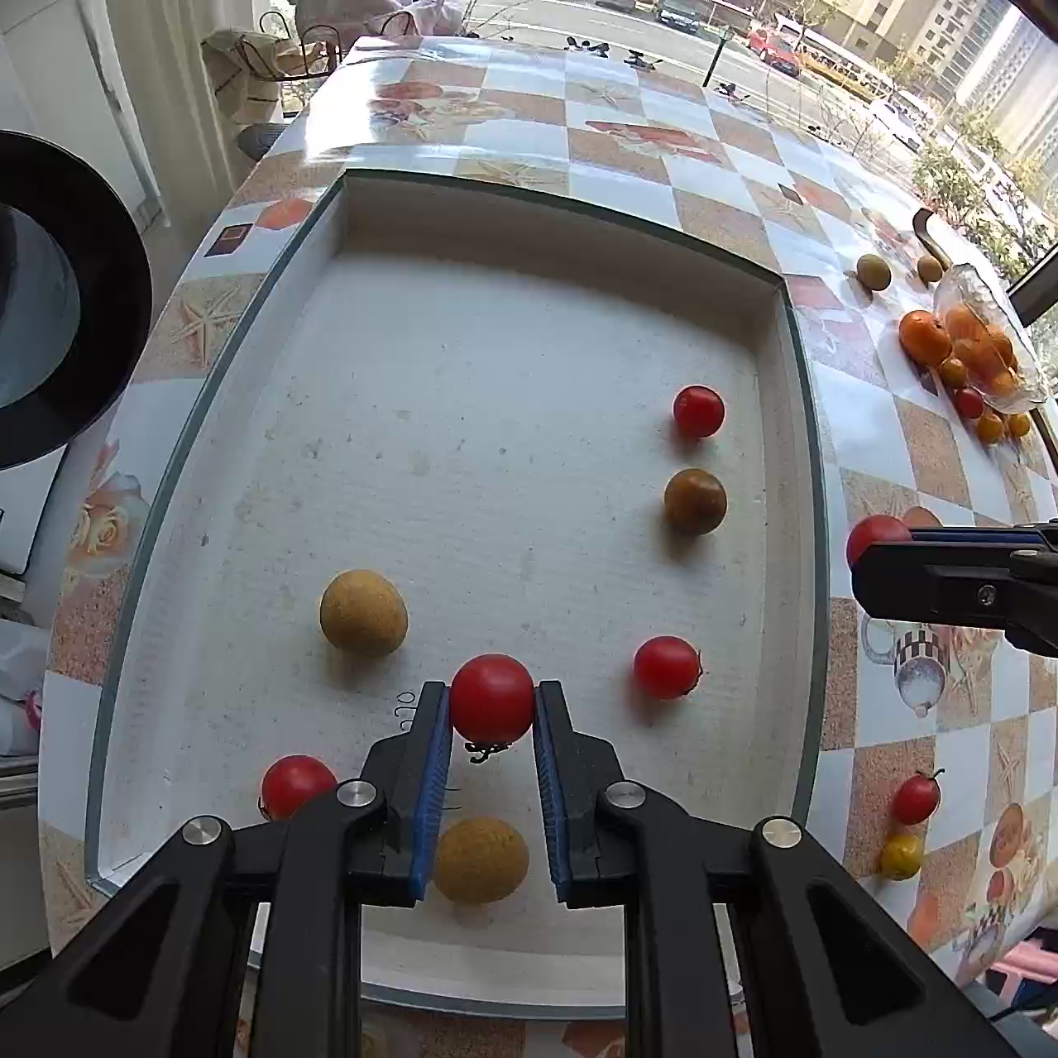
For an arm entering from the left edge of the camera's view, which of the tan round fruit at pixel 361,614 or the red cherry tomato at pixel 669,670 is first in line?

the tan round fruit

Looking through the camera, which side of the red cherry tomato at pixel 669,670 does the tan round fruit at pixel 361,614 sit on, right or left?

left

